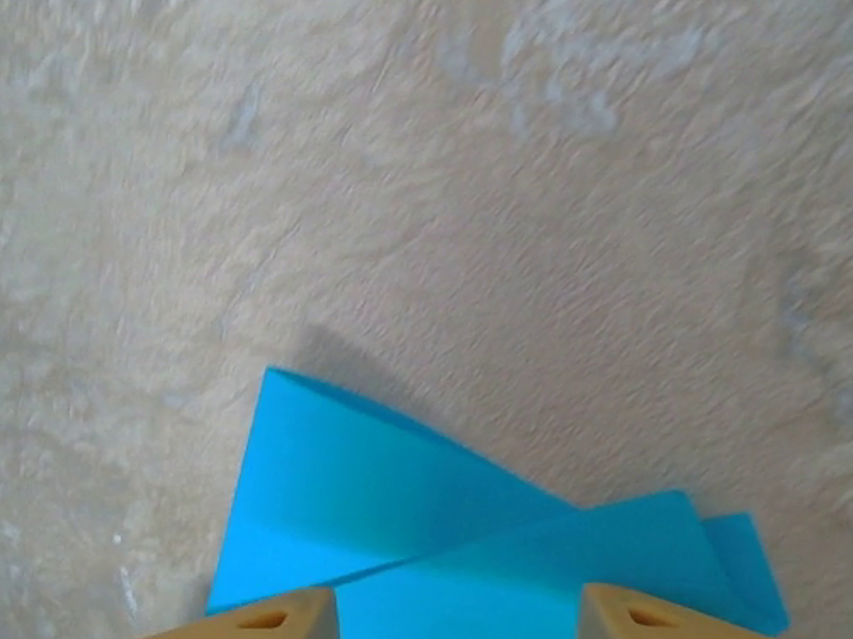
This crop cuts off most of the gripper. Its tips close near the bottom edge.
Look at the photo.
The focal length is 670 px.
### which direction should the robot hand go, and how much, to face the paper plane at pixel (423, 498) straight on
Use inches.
Left by 0.2 inches, up by 0.3 inches

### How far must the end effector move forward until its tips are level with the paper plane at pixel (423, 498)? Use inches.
Approx. 0.6 inches

